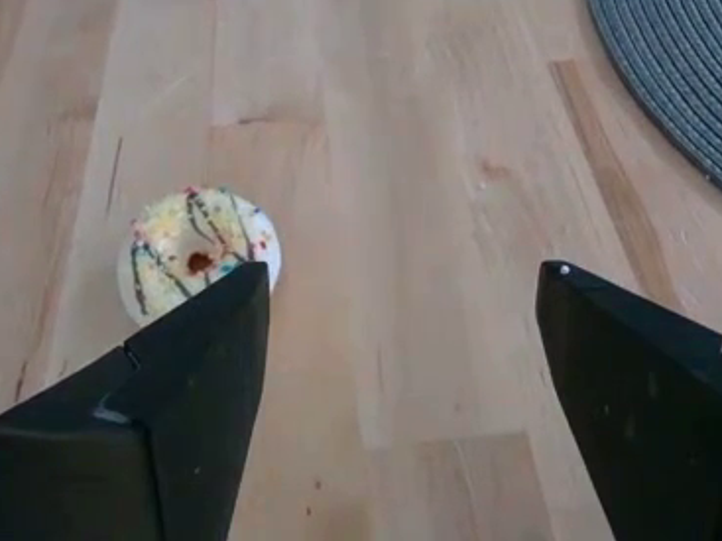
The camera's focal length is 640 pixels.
Suppose a hand presses on the camera-view left side of the cream donut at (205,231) and shoves it sideways; will the cream donut go away from the gripper or toward the gripper? Toward the gripper.
If one sentence says the cream donut is not left of centre and another says the cream donut is not right of centre, which sentence is wrong, the first or the second? The first.
